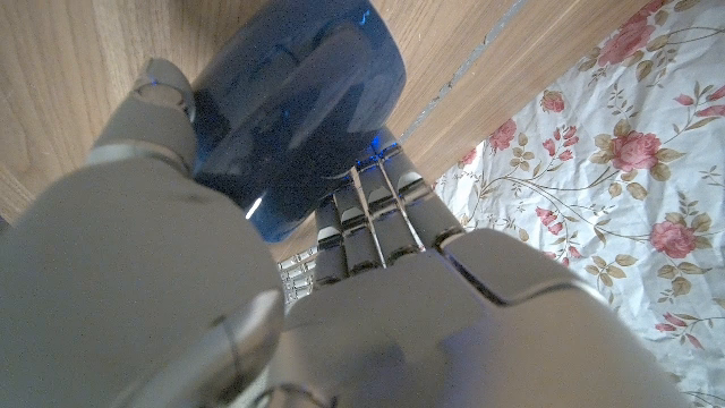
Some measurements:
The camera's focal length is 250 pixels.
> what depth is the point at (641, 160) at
38.0 centimetres
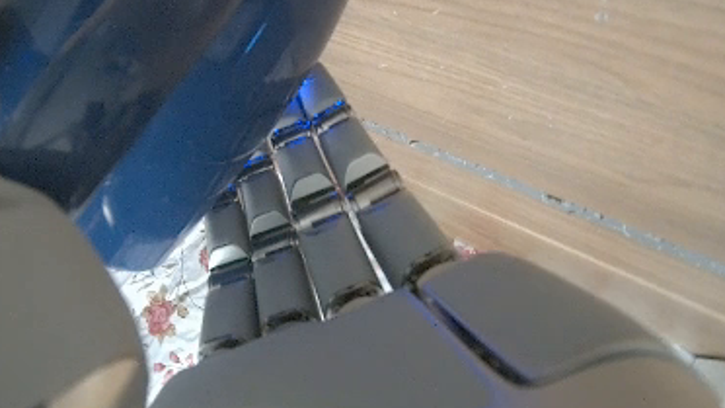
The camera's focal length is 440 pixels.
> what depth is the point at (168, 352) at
61.7 centimetres
